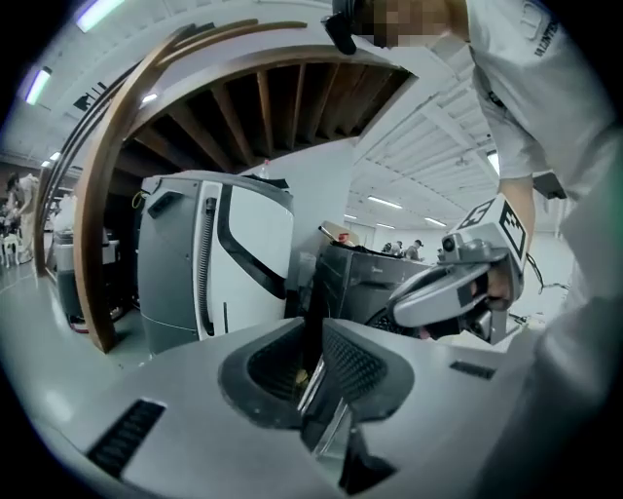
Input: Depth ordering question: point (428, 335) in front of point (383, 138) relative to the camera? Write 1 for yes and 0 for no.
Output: 1
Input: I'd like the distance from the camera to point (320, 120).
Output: It's 53.3 inches away.
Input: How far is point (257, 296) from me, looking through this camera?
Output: Estimated at 20.4 inches.
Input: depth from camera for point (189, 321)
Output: Close to 16.5 inches.
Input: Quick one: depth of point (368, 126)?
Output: Point (368, 126) sits about 60.2 inches away.
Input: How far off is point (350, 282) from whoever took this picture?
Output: I'd estimate 20.4 inches.
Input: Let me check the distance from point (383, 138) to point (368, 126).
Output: Just about 10.1 inches.
